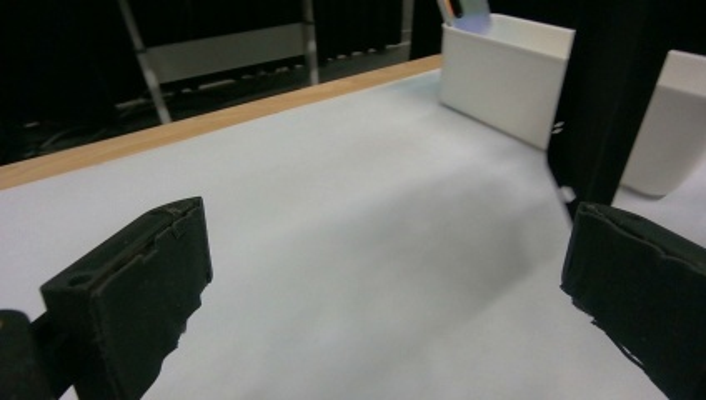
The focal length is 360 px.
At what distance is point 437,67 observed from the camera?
2.027 feet

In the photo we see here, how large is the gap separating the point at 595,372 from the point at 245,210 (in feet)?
0.87

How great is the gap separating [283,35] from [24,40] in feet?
3.26

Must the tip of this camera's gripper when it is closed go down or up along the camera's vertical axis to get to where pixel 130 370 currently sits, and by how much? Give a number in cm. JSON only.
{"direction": "down", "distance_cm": 2.2}

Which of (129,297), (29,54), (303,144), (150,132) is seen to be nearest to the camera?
(129,297)

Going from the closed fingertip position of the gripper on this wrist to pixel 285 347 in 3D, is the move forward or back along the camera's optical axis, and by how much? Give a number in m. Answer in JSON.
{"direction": "forward", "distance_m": 0.098}

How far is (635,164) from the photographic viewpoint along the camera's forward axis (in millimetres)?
310

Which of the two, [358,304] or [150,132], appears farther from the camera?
[150,132]

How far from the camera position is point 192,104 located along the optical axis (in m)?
1.96

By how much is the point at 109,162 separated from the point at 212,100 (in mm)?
1770

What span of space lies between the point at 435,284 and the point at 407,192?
0.10 meters

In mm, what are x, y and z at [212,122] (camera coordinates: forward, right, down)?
(480, -187, -104)

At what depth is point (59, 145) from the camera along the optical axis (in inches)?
63.24

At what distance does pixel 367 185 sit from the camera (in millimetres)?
334

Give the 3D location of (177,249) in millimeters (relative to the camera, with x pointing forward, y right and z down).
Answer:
(75, -36, 10)

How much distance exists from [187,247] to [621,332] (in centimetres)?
9.4

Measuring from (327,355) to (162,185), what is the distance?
23.3 centimetres

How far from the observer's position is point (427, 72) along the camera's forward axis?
560mm

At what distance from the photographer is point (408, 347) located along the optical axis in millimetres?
210

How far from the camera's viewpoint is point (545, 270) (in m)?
0.25

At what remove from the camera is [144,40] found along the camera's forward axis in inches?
58.64

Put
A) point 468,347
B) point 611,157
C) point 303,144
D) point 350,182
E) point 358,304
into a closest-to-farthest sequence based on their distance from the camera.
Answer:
point 611,157 < point 468,347 < point 358,304 < point 350,182 < point 303,144

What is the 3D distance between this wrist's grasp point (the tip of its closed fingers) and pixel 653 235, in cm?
6.6

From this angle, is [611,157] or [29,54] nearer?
[611,157]

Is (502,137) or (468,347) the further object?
(502,137)

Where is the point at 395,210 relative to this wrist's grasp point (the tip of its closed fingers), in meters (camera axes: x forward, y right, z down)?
(0.192, 0.026, 0.001)

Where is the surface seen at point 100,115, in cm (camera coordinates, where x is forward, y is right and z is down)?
(149.8, -105.4, -35.4)
